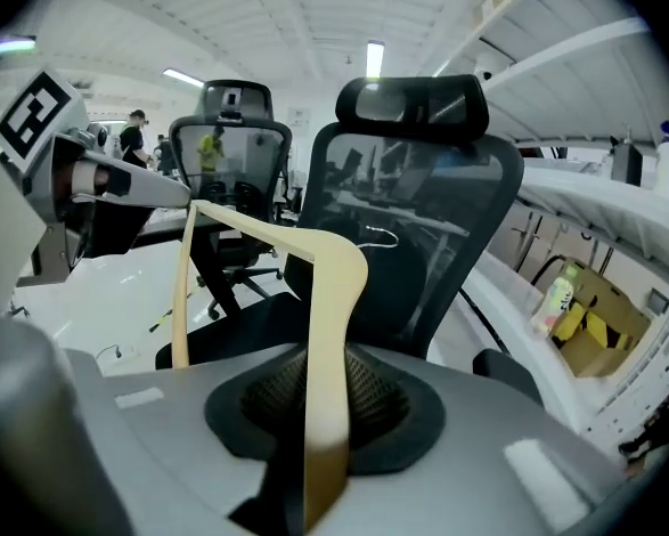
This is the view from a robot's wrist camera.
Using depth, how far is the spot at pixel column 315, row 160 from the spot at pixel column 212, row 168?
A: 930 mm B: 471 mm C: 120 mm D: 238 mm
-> B: 471 mm
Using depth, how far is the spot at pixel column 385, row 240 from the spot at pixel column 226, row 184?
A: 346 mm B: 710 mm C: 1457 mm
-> B: 710 mm
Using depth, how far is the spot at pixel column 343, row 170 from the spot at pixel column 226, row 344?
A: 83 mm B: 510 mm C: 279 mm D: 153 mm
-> B: 510 mm
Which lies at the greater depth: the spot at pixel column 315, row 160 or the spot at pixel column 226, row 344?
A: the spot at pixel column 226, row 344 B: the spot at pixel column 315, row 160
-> B: the spot at pixel column 315, row 160
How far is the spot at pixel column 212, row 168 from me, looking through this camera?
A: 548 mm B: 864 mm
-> A: 548 mm
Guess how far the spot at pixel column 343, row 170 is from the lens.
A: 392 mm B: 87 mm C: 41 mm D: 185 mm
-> A: 392 mm
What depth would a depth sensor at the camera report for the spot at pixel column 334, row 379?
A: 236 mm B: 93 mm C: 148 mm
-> B: 93 mm
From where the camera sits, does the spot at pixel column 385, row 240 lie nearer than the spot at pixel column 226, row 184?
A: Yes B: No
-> A: Yes
